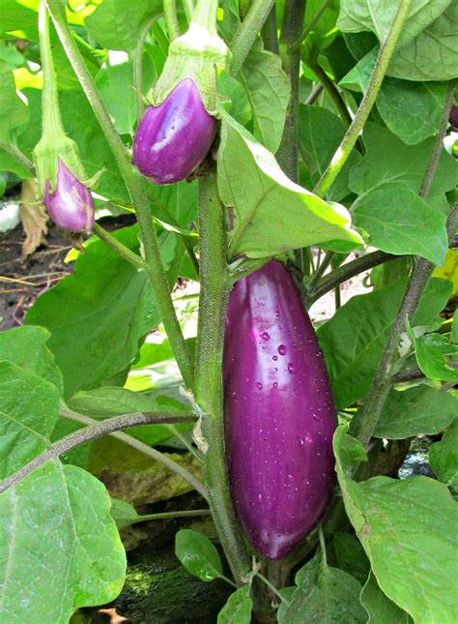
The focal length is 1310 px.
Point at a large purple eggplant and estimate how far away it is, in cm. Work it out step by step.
Position in the image: (275, 411)
Opposite edges: (267, 266), (284, 553)
Size in the image = sqrt((284 - 267)^2 + (553 - 266)^2) = 288 px
Physical size: about 18.6 cm
Distance from the camera = focal length * physical size / size in the image = 1310 * 18.6 / 288 = 84.6 cm
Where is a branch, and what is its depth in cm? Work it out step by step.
Position in the image: (347, 273)
Opposite edges: (305, 298), (398, 255)
Size in the image = sqrt((398 - 305)^2 + (298 - 255)^2) = 102 px
Physical size: about 7.2 cm
Distance from the camera = focal length * physical size / size in the image = 1310 * 7.2 / 102 = 92.5 cm
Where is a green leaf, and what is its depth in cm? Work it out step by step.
Position in the image: (96, 315)
Opposite edges: (69, 395), (132, 226)
Size in the image = sqrt((132 - 69)^2 + (395 - 226)^2) = 180 px
Physical size: about 14.1 cm
Distance from the camera = focal length * physical size / size in the image = 1310 * 14.1 / 180 = 102.6 cm
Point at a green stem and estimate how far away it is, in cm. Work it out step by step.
Position in the image: (213, 372)
Opposite edges: (207, 175), (236, 581)
Size in the image = sqrt((236 - 207)^2 + (581 - 175)^2) = 407 px
Physical size: about 24.8 cm
Distance from the camera = focal length * physical size / size in the image = 1310 * 24.8 / 407 = 79.8 cm
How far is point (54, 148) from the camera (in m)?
0.738
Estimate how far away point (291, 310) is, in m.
0.861
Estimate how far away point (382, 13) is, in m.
0.794
